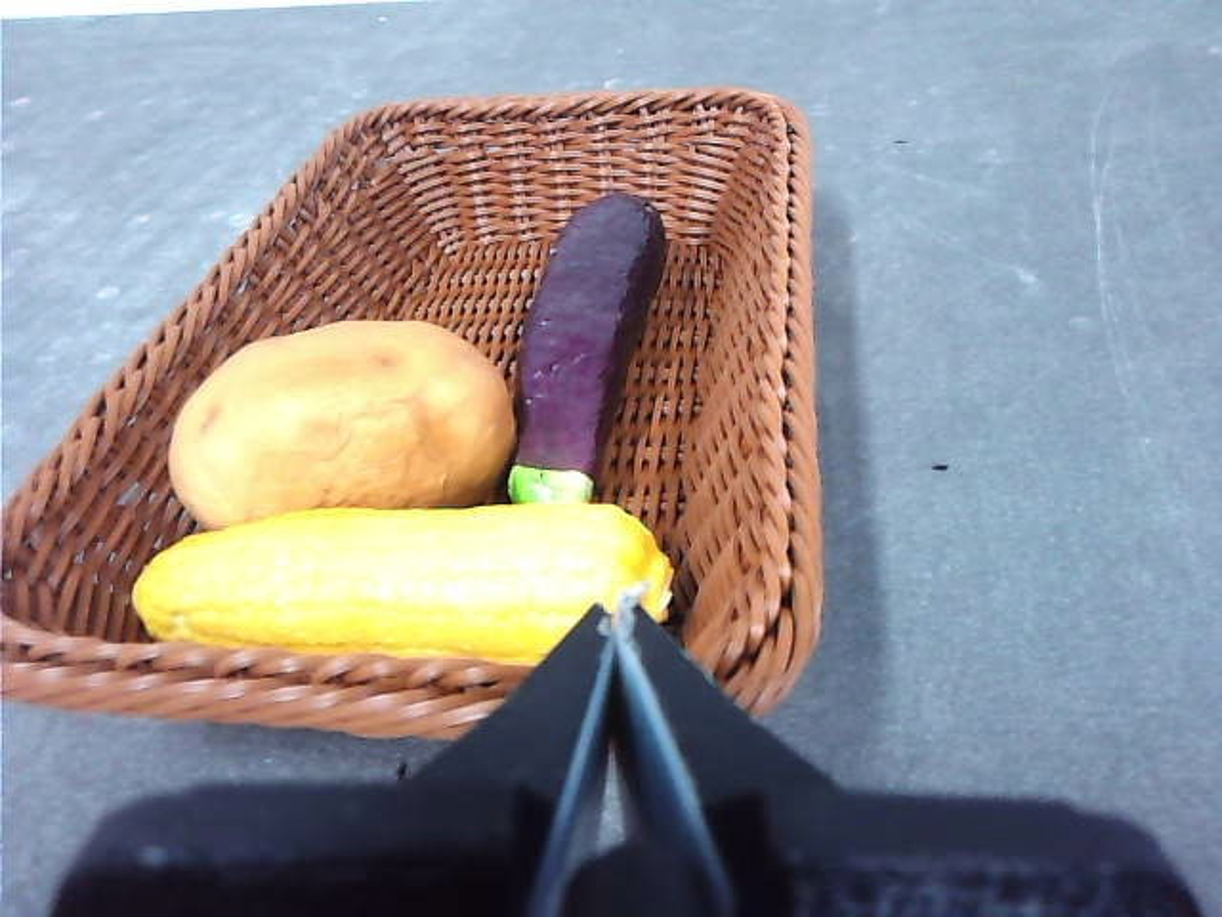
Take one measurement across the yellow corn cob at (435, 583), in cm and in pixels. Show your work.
Physical size ≈ 13.1 cm
Edges: (136, 583), (667, 583)
Size in the image = 667 − 136 = 531 px
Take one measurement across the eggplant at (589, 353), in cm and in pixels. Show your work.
Physical size ≈ 3.5 cm
Edges: (523, 332), (627, 365)
Size in the image = √((627 − 523)² + (365 − 332)²) = 109 px
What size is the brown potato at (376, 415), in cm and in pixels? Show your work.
Physical size ≈ 8.8 cm
Edges: (174, 433), (511, 404)
Size in the image = √((511 − 174)² + (433 − 404)²) = 338 px
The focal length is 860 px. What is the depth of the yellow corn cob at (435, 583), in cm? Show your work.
Distance = focal length × physical size / size in the image = 860 × 13.1 / 531 = 21.2 cm
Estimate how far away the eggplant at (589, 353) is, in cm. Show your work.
Distance = focal length × physical size / size in the image = 860 × 3.5 / 109 = 27.6 cm
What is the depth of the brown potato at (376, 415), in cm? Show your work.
Distance = focal length × physical size / size in the image = 860 × 8.8 / 338 = 22.4 cm
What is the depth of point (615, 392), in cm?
27.7
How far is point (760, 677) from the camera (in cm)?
15.9
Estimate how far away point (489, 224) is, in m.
0.39
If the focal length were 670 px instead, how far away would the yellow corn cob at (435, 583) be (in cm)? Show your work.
Distance = focal length × physical size / size in the image = 670 × 13.1 / 531 = 16.5 cm
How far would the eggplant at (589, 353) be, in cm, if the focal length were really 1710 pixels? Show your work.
Distance = focal length × physical size / size in the image = 1710 × 3.5 / 109 = 54.9 cm
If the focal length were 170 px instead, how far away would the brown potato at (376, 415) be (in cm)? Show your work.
Distance = focal length × physical size / size in the image = 170 × 8.8 / 338 = 4.4 cm
